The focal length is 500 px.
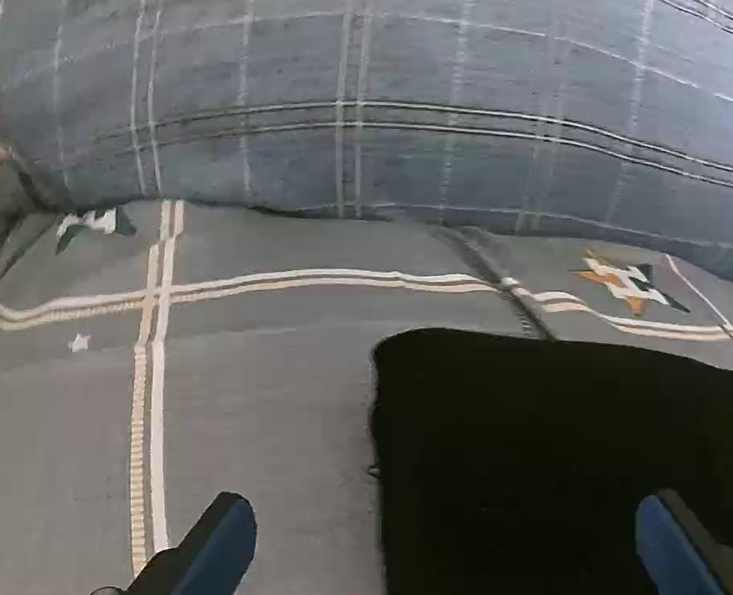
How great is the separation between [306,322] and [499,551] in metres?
0.174

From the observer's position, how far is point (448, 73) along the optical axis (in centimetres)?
34.8

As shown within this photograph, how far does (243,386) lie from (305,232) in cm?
15.6

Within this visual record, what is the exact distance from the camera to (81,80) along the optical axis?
320 mm

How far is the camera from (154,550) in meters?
0.180

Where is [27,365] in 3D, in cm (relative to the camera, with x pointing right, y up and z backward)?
(-20.4, -3.3, -24.6)

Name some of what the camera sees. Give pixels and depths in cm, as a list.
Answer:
- large plump blue plaid pillow (439,47): 33.9 cm
- grey bedspread (277,418): 23.6 cm

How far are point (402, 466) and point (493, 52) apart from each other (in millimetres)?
312

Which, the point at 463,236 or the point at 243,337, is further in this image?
the point at 463,236

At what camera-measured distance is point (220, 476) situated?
21.0 centimetres

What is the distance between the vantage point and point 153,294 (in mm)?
299

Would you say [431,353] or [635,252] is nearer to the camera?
[431,353]

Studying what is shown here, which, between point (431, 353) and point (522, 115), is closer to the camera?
point (431, 353)

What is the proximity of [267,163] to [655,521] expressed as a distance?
35.1 cm

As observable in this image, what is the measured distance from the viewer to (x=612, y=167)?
38.6 cm

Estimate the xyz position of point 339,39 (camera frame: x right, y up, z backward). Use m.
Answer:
(-0.026, 0.189, -0.332)

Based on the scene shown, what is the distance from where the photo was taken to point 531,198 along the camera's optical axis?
15.90 inches

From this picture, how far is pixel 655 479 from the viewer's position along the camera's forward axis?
0.169 m
